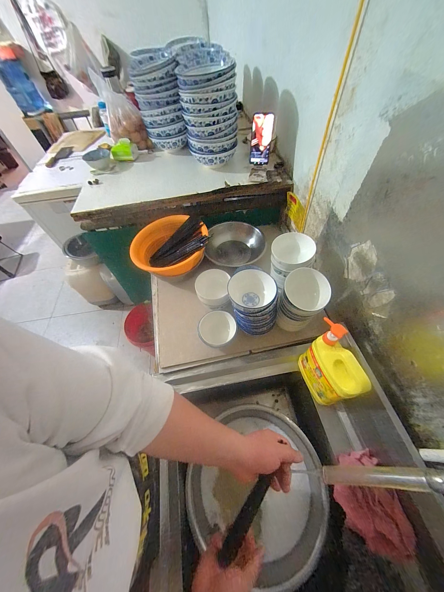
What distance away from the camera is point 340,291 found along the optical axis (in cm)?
64.1

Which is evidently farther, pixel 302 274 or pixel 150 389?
pixel 302 274

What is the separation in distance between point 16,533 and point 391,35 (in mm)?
854

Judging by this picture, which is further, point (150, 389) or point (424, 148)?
point (424, 148)

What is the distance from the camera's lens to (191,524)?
1.743 feet

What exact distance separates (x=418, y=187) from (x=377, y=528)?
72.3 centimetres

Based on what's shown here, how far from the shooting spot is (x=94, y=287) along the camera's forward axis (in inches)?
62.37

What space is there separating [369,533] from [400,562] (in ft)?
0.18

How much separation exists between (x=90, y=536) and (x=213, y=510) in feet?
1.84

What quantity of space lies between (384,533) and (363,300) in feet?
1.69

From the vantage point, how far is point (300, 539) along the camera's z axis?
55.2 centimetres

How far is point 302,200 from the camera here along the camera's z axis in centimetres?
78.2

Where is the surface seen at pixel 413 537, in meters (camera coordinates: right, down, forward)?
(0.394, 0.498, 0.423)

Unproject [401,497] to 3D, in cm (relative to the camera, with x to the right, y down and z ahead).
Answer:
(39.8, 44.6, 45.4)

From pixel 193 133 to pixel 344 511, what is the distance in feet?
4.13

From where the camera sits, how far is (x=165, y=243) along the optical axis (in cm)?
84.0

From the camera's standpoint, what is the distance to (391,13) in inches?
15.19

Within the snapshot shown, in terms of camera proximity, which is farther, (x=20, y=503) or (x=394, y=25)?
(x=394, y=25)

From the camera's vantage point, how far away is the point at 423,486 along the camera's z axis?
25.2 cm

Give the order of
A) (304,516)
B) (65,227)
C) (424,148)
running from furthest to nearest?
1. (65,227)
2. (304,516)
3. (424,148)

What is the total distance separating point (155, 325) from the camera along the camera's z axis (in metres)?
0.77

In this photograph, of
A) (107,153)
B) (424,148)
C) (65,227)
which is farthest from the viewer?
(65,227)

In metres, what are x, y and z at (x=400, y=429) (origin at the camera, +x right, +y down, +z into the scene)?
(0.390, 0.291, 0.448)
